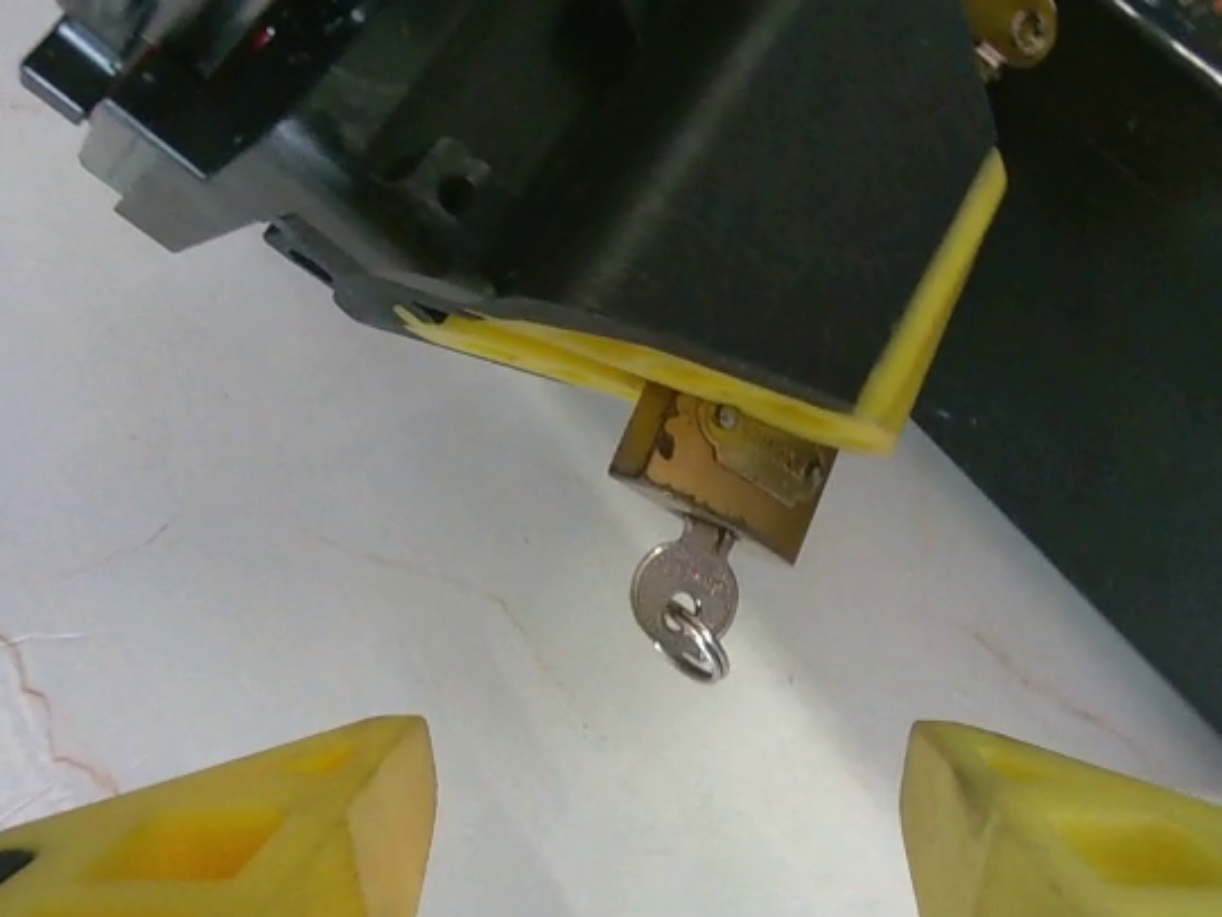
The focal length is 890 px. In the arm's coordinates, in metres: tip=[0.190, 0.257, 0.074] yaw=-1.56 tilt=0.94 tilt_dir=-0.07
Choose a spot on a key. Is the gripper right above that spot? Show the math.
Key: at (685, 588)
Spot straight below the gripper: (628, 812)
Offset right in the picture ≈ 0.003 m
Offset up in the picture ≈ 0.024 m
Picture right, in the arm's axes = (cos(yaw), sin(yaw)) = (cos(-1.56), sin(-1.56)) = (0.011, -1.000)
Picture up, in the arm's axes = (-sin(yaw), cos(yaw)) = (1.000, 0.011)
Move = offset right * picture right + offset up * picture up = 0.003 * (0.011, -1.000) + 0.024 * (1.000, 0.011) = (0.024, -0.003) m
Goal = tip + move = (0.190, 0.257) + (0.024, -0.003) = (0.214, 0.254) m
Distance to move = sqrt(0.024^2 + (-0.003)^2) = 0.024 m
Lined up (within 0.02 m)? 0.024 >= 0.02, so no
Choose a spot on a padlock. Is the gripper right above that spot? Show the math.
Padlock: at (723, 468)
Spot straight below the gripper: (628, 812)
Offset right in the picture ≈ 0.005 m
Offset up in the picture ≈ 0.033 m
Picture right, in the arm's axes = (cos(yaw), sin(yaw)) = (cos(-1.56), sin(-1.56)) = (0.011, -1.000)
Picture up, in the arm's axes = (-sin(yaw), cos(yaw)) = (1.000, 0.011)
Move = offset right * picture right + offset up * picture up = 0.005 * (0.011, -1.000) + 0.033 * (1.000, 0.011) = (0.033, -0.005) m
Goal = tip + move = (0.190, 0.257) + (0.033, -0.005) = (0.223, 0.252) m
Distance to move = sqrt(0.033^2 + (-0.005)^2) = 0.033 m
Lined up (within 0.02 m)? 0.033 >= 0.02, so no
